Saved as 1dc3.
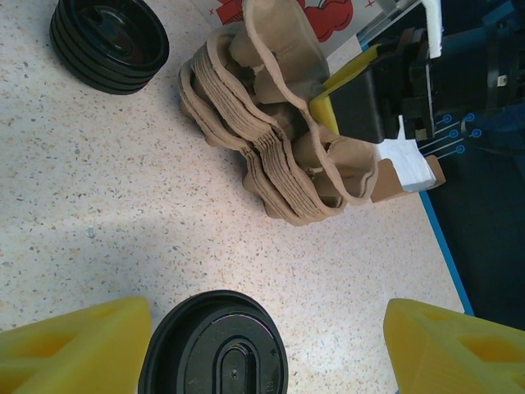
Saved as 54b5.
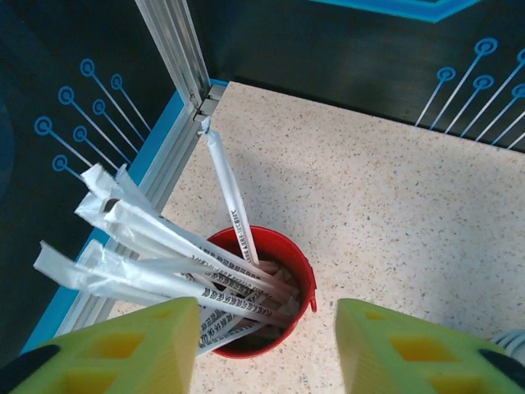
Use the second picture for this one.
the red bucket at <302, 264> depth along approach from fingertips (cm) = 12.8
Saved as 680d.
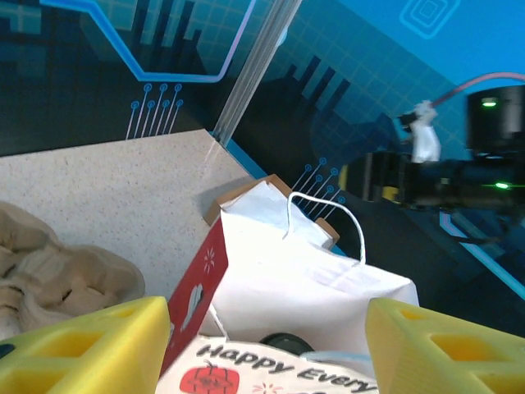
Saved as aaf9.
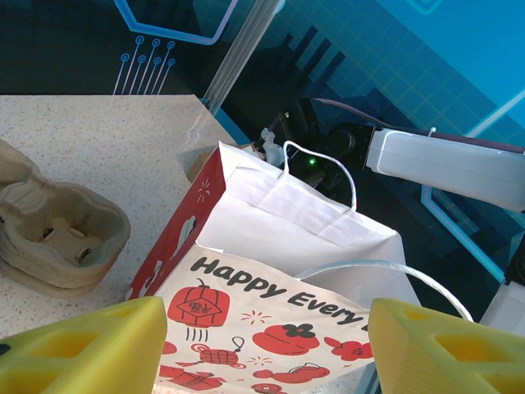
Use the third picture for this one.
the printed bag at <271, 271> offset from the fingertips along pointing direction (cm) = 18.5
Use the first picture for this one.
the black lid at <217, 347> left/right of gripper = left
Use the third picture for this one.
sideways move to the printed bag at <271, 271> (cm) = right by 0.4
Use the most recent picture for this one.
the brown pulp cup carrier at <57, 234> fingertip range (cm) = 34.9
